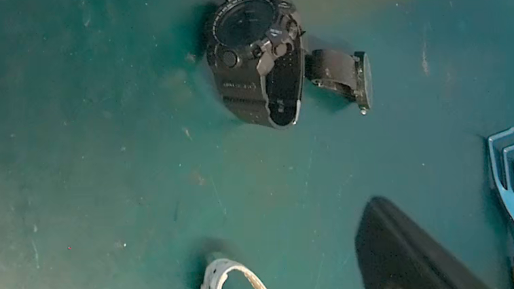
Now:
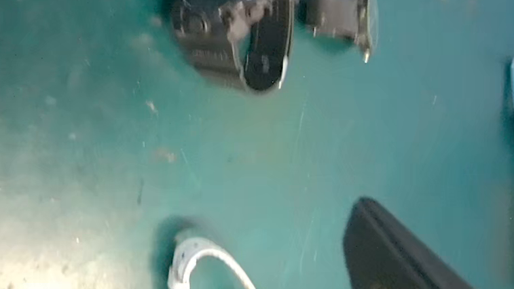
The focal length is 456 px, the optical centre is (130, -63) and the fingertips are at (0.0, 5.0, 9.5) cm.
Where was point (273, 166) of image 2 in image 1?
[287, 203]
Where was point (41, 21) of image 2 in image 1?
[102, 45]
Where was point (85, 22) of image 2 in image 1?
[135, 51]
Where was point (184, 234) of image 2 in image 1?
[213, 255]
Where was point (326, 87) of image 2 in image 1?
[330, 136]
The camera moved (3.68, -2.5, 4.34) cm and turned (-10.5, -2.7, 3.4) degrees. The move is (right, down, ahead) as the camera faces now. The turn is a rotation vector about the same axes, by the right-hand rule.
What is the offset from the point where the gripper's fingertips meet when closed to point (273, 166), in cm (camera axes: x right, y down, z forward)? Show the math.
Match in image 1: (287, 203)
Lens distortion: small
With the camera's turn undone = (287, 203) rotated by (10.5, 2.7, -3.4) degrees = (310, 95)
Shift in y = 95 - 166 = -71 px
Pixels from centre = 95 - (-63) = 158 px
Depth = (focal length * move down - pixels from centre * move ahead) / shift = (456 * (-2.5) - 158 * 4.34) / (-71) = (-1140 - 685.72) / (-71) = -1825.72 / (-71) = 25.7 cm
Right of the camera ~ 8.1 cm
Down from the camera ~ 12.1 cm
From the fingertips = (right, down, depth) - fingertips = (8.1, 12.1, 25.7) - (0.0, 5.0, 9.5) = (8.1, 7.1, 16.2) cm
Between the fingers? no
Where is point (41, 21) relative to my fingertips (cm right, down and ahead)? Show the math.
Match in image 1: (102, 45)
Lens distortion: small
With the camera's turn undone = (102, 45) rotated by (10.5, 2.7, -3.4) degrees = (128, -40)
Shift in x = 128 - 41 = 87 px
Pixels from centre = 128 - 130 = -2 px
Depth = (focal length * move right - pixels from centre * move ahead) / shift = (456 * 3.68 - (-2) * 4.34) / 87 = (1678.08 - (-8.68)) / 87 = 1686.76 / 87 = 19.4 cm
Right of the camera ~ -3.8 cm
Down from the camera ~ 3.3 cm
From the fingertips = (right, down, depth) - fingertips = (-3.8, 3.3, 19.4) - (0.0, 5.0, 9.5) = (-3.8, -1.7, 9.9) cm
Between the fingers? no
